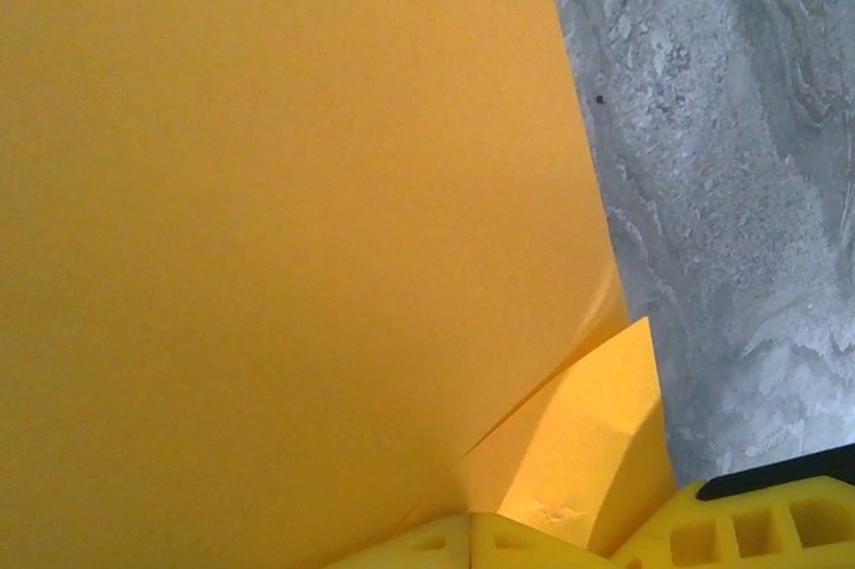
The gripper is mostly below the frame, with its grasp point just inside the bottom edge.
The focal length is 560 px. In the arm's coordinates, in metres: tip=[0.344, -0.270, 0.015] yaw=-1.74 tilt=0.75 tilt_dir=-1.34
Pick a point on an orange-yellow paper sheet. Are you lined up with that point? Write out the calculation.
Orange-yellow paper sheet: pixel (304, 245)
Going straight down, the gripper lands at: (465, 546)
Gap right in the picture ≈ -0.027 m
Gap up in the picture ≈ 0.050 m
Picture right, in the arm's axes = (cos(yaw), sin(yaw)) = (cos(-1.74), sin(-1.74)) = (-0.168, -0.986)
Picture up, in the arm's axes = (-sin(yaw), cos(yaw)) = (0.986, -0.168)
Move = gap right × picture right + gap up × picture up = -0.027 × (-0.168, -0.986) + 0.050 × (0.986, -0.168) = (0.054, 0.018) m
Goal = tip + move = (0.344, -0.270) + (0.054, 0.018) = (0.398, -0.252) m
Length of the move = √(0.054² + 0.018²) = 0.057 m
Lined up (within 0.02 m)? 0.057 ≥ 0.02, so no
